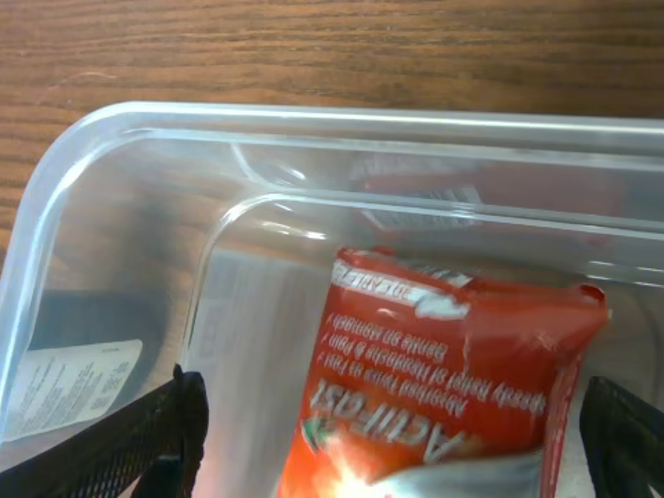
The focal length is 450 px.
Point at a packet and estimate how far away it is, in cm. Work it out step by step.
Pixel: (450, 346)
Endpoints: (310, 371), (565, 413)
Size in the image = sqrt((565 - 310)^2 + (413 - 371)^2) = 258 px
Actual size: about 5.7 cm
Depth = focal length * actual size / size in the image = 450 * 5.7 / 258 = 9.9 cm
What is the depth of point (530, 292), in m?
0.102
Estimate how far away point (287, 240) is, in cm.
16.4
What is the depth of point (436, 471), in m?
0.093
